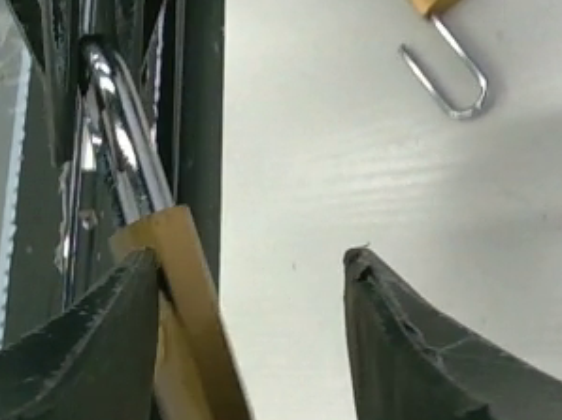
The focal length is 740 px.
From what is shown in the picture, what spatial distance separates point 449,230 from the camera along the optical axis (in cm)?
31.8

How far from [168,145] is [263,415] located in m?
0.162

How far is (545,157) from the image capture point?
30.4cm

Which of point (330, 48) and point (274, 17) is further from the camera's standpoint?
point (274, 17)

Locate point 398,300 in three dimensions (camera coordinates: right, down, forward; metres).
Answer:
(0.018, 0.014, 0.113)

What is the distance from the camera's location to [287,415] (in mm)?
340

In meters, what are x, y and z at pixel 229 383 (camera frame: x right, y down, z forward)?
(-0.011, 0.035, 0.150)

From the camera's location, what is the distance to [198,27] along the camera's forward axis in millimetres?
429

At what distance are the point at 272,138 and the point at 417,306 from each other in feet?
0.901

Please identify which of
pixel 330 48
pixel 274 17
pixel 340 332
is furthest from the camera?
pixel 274 17

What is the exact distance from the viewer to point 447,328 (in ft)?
0.335

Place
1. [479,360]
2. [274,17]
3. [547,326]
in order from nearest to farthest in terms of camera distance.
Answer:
[479,360]
[547,326]
[274,17]

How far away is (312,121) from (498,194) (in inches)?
4.03

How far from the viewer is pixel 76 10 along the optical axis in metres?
0.170

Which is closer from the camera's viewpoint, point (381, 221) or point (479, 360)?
point (479, 360)

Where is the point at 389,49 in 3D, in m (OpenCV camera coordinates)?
(0.052, -0.078, 0.354)

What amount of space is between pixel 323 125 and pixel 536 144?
4.07 inches

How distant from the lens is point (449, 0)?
13.25 inches

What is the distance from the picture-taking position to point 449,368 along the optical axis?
0.288 feet

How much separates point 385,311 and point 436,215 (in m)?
0.222

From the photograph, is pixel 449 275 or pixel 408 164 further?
pixel 408 164

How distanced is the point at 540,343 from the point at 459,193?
0.232 ft

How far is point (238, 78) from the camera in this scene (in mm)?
400
